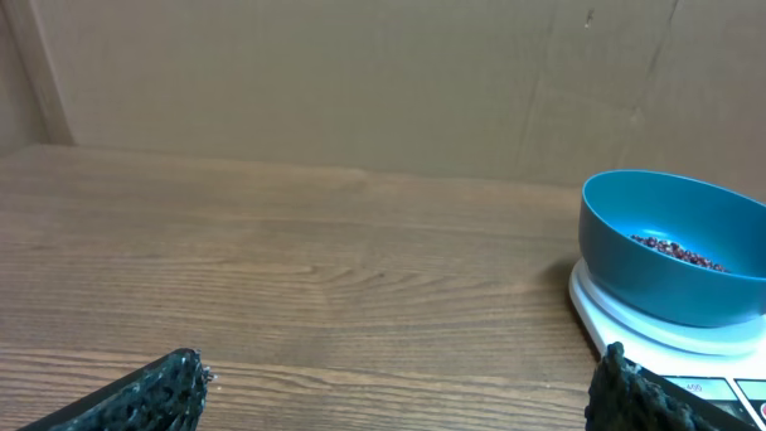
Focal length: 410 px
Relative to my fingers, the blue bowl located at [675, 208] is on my right.
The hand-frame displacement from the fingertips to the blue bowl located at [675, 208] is 26.2 cm to the right, 8.3 cm down and 29.0 cm forward.
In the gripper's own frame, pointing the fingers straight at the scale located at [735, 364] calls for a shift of 24.2 cm to the right and 14.7 cm down.
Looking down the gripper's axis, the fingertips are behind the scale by 15.2 cm.
